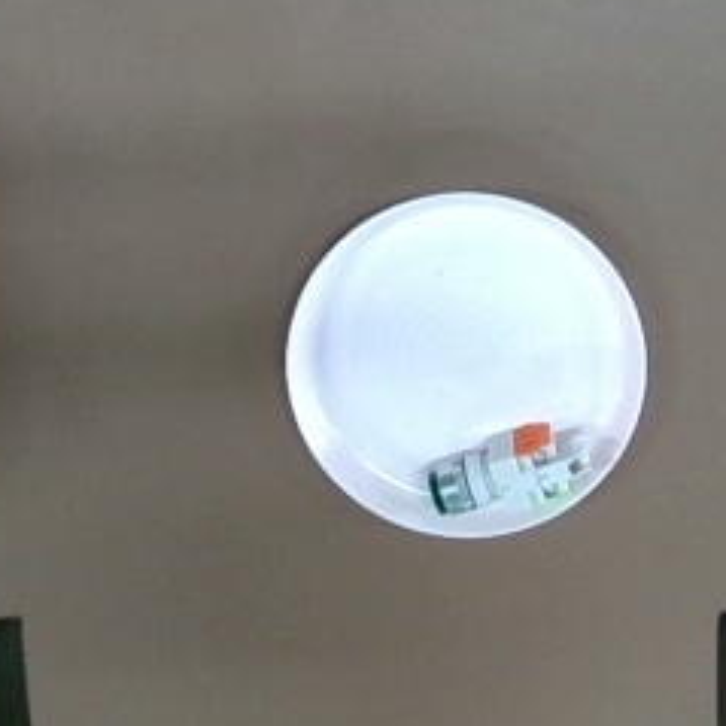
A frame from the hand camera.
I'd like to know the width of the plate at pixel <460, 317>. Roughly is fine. 18 cm
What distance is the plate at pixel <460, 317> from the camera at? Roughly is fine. 61 cm
